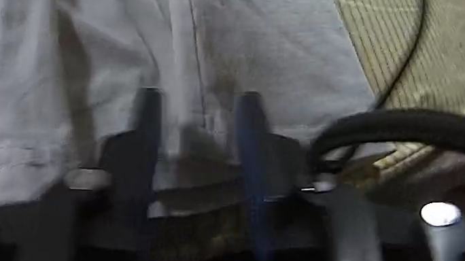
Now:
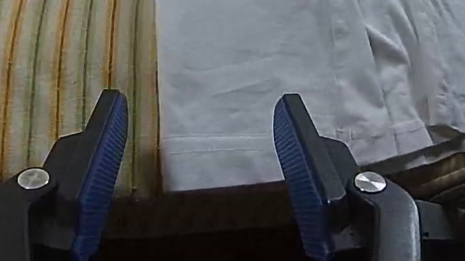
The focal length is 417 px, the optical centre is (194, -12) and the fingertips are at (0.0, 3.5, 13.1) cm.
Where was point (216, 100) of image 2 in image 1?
out of view
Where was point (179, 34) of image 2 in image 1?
out of view
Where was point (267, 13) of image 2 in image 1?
out of view
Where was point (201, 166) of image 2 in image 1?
out of view
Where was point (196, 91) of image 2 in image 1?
out of view
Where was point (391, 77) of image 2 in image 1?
[110, 85]
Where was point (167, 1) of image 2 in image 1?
out of view
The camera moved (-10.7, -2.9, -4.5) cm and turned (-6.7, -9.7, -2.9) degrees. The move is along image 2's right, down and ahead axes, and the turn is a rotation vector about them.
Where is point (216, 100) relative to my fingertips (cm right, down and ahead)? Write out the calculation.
Match in image 1: out of view, so can't triangulate
Depth by eye ≈ 14.8 cm
Right of the camera = (x − centre x) × depth ÷ focal length = (216 − 194) × 14.8 ÷ 417 = 0.8 cm
Down from the camera = (y − centre y) × depth ÷ focal length = (100 − (-12)) × 14.8 ÷ 417 = 4.0 cm
Offset = (right, down, depth) − fingertips = (0.8, 4.0, 14.8) − (0.0, 3.5, 13.1) = (0.8, 0.5, 1.7) cm
Is that point where the fingertips would close? no
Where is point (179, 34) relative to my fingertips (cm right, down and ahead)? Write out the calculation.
Match in image 1: out of view, so can't triangulate
Depth by eye ≈ 15.5 cm
Right of the camera = (x − centre x) × depth ÷ focal length = (179 − 194) × 15.5 ÷ 417 = -0.6 cm
Down from the camera = (y − centre y) × depth ÷ focal length = (34 − (-12)) × 15.5 ÷ 417 = 1.7 cm
Offset = (right, down, depth) − fingertips = (-0.6, 1.7, 15.5) − (0.0, 3.5, 13.1) = (-0.6, -1.8, 2.4) cm
Is that point where the fingertips would close? no
